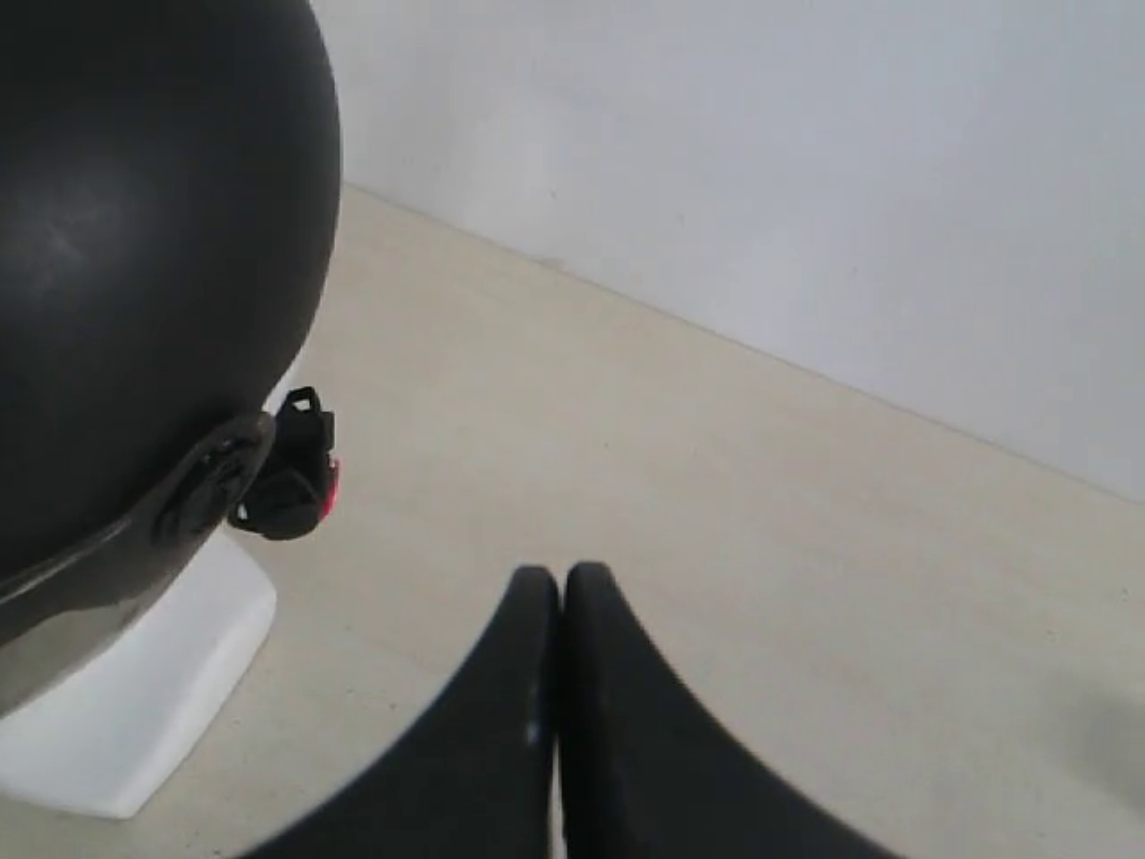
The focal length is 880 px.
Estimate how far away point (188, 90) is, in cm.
18.7
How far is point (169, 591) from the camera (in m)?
0.414
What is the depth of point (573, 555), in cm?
53.3
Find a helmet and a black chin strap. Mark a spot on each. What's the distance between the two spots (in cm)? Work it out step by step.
Helmet: pixel (172, 151), depth ≈ 18.5 cm
Black chin strap: pixel (292, 493), depth ≈ 30.5 cm
Gap across the image ≈ 8.6 cm
Depth gap = 30.5 − 18.5 = 12.0 cm
Total distance = √(gap across the image² + depth gap²) = √(8.6² + 12.0²) = 14.8 cm
